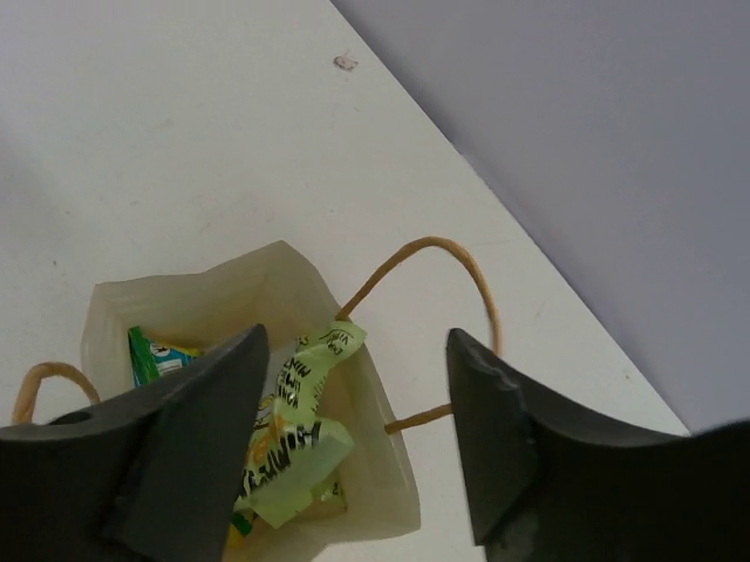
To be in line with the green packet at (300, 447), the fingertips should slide 3 centimeters to the left.
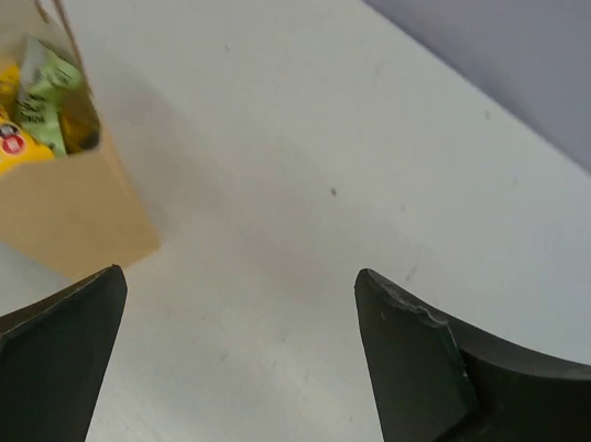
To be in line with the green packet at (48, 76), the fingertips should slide 13 centimeters to the left.
